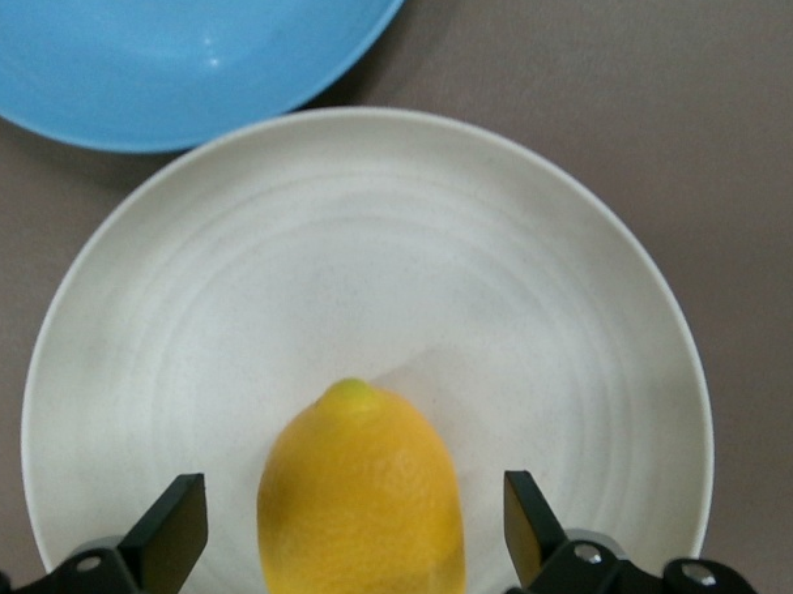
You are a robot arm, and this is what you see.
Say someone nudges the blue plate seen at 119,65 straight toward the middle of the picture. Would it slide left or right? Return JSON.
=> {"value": "right"}
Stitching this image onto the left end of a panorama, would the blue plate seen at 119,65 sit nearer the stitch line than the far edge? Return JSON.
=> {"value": "no"}
